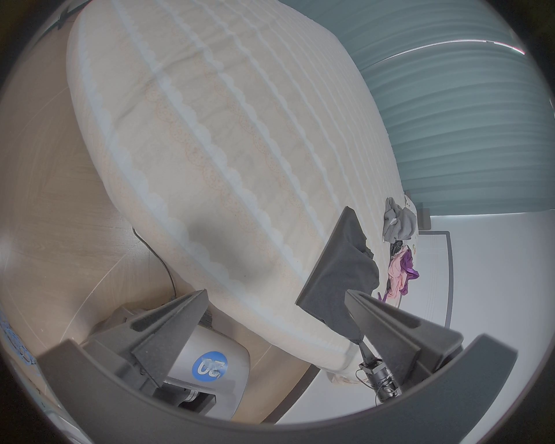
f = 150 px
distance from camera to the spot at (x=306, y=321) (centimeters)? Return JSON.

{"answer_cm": 21.7}

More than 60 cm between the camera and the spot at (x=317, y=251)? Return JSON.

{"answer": false}

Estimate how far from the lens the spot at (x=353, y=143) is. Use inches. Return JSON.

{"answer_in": 14.2}

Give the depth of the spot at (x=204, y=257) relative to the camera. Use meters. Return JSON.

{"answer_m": 0.132}

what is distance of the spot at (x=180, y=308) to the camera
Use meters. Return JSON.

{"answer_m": 0.064}

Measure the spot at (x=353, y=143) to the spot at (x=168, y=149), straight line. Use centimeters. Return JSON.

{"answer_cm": 42.8}

